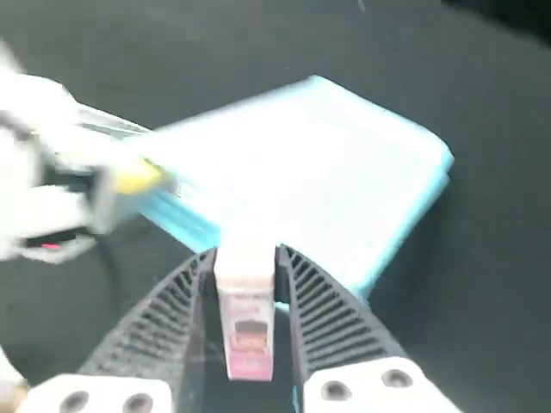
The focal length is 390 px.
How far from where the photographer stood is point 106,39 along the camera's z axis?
0.410m

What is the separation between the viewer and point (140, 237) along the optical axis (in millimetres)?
287

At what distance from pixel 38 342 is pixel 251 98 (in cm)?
25.7

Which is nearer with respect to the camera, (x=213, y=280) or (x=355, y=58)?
(x=213, y=280)

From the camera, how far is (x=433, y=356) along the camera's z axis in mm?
249

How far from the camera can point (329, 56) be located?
40.4 cm

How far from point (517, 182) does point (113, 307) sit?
32.5cm

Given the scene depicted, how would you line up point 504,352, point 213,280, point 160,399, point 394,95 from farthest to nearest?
1. point 394,95
2. point 504,352
3. point 213,280
4. point 160,399

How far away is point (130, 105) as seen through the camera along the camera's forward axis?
14.15 inches

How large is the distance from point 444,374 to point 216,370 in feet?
0.464

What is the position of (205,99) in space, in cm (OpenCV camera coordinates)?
(-6.1, -9.6, 36.5)

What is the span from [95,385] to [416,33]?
0.460 m

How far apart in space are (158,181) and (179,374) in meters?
0.128

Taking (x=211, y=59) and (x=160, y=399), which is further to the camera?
(x=211, y=59)

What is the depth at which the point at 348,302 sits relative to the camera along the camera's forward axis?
0.099 meters

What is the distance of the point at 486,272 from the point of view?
11.01 inches

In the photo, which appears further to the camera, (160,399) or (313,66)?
(313,66)

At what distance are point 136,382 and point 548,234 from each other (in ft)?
1.065

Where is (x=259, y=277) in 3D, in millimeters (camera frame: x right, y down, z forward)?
(-3, 22, 115)

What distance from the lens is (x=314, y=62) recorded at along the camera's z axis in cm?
39.8

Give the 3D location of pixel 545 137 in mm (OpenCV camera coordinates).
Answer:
(245, -58, 349)

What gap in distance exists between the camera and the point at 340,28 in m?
0.429

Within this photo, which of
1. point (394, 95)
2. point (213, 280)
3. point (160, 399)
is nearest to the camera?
point (160, 399)
